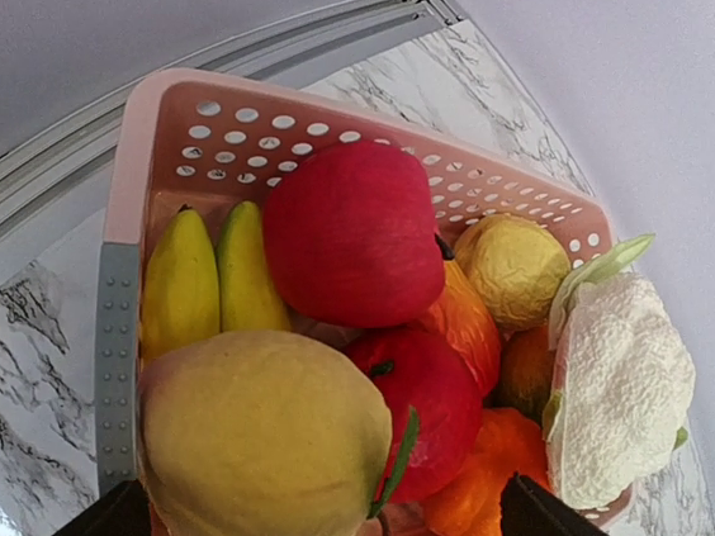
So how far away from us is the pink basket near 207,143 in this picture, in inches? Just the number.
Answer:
6.6
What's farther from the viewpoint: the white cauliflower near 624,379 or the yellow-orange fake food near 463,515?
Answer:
yellow-orange fake food
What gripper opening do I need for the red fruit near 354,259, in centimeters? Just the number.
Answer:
6.2
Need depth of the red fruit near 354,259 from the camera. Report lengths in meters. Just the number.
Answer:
0.140
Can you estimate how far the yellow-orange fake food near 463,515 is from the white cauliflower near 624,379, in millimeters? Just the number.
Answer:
94
